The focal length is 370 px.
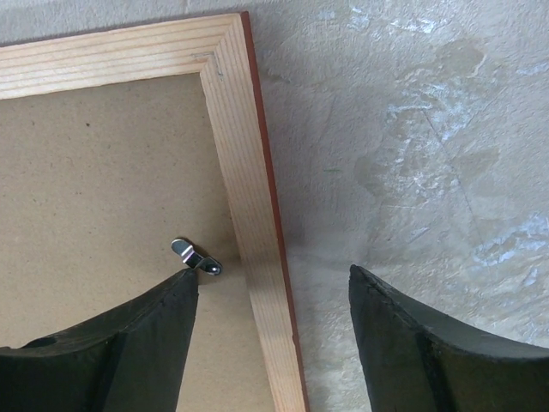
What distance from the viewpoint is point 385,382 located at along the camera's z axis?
0.099 m

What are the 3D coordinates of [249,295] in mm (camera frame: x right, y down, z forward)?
(-11, 40, 165)

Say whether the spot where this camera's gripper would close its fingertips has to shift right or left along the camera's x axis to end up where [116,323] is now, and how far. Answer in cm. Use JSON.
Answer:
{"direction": "left", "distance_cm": 3.5}

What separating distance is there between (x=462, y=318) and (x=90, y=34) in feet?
0.592

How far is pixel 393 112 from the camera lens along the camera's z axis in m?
0.124

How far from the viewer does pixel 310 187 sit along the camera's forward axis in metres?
0.139

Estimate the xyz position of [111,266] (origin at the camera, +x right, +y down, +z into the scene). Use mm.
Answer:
(-71, 26, 162)

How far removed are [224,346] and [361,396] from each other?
7.8cm

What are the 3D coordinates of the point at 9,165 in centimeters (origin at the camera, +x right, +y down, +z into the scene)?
(-10.1, -1.6, 14.1)

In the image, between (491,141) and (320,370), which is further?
(320,370)

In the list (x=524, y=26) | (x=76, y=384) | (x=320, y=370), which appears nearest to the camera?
(x=76, y=384)

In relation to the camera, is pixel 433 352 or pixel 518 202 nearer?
pixel 433 352

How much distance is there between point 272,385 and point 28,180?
14.1 cm

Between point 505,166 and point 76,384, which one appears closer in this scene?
point 76,384

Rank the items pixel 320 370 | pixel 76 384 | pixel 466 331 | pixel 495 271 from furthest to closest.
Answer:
pixel 320 370, pixel 495 271, pixel 466 331, pixel 76 384

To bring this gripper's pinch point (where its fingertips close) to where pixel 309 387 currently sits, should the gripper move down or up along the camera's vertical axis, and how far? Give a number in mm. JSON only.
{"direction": "down", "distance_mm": 68}

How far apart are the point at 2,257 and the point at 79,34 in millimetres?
107

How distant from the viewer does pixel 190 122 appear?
0.422 ft

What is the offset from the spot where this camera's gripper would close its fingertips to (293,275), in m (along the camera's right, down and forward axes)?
(0.010, 0.001, 0.011)

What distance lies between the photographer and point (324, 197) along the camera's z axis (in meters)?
0.140

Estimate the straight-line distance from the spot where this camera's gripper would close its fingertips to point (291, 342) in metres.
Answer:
0.037

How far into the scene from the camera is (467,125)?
0.408 feet

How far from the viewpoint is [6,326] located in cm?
18.5

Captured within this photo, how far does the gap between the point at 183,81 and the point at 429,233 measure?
106 mm

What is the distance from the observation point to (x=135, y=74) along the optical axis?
0.116 m

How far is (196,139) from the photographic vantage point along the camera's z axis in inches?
5.18

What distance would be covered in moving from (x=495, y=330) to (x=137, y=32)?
7.33 inches
